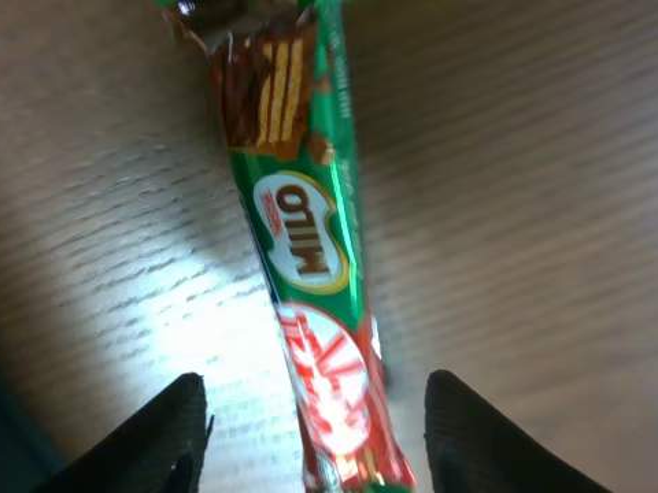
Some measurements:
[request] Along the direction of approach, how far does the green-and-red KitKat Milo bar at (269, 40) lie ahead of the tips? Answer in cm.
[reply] 1.5 cm
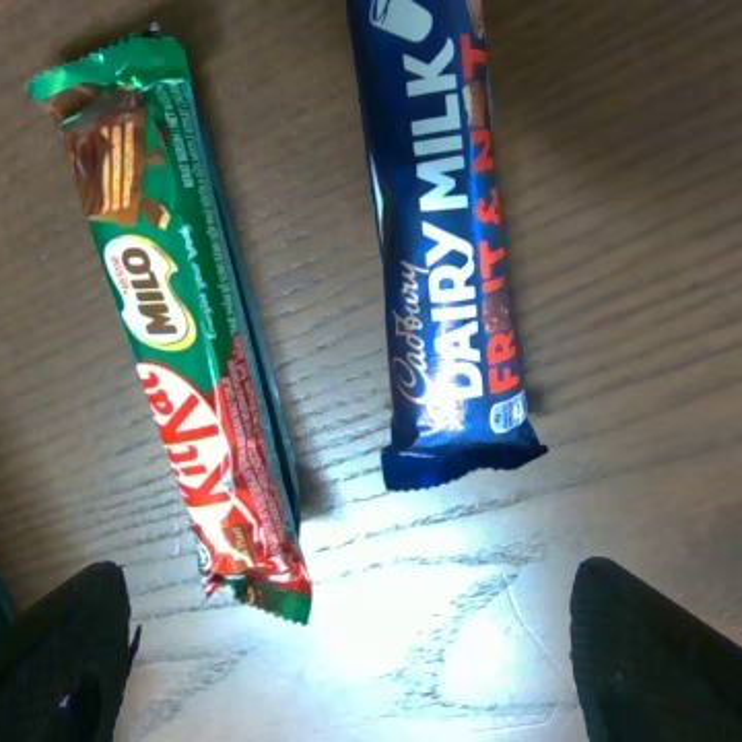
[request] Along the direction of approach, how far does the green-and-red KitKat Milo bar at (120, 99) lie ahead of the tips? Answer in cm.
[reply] 8.0 cm
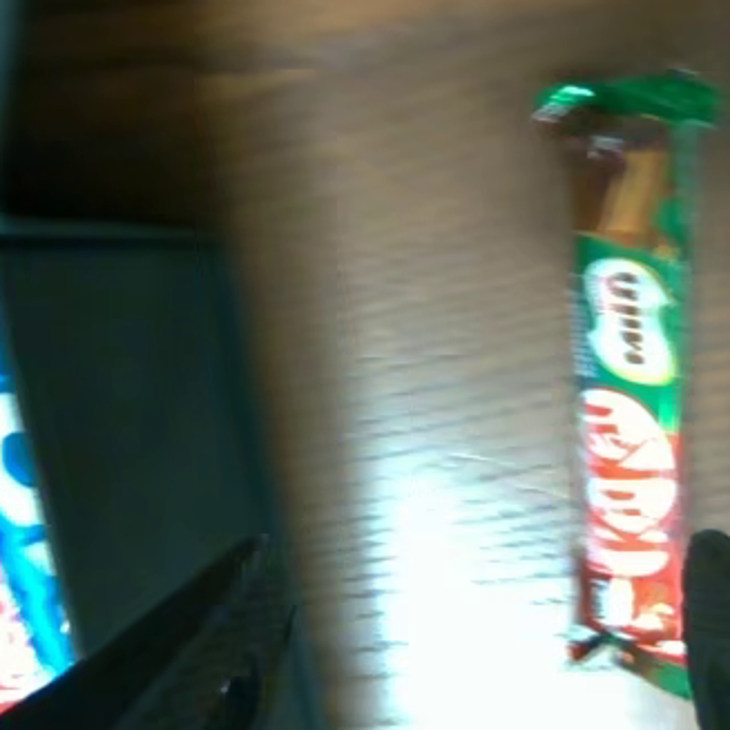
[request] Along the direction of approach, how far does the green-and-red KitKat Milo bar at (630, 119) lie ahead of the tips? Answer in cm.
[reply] 9.0 cm
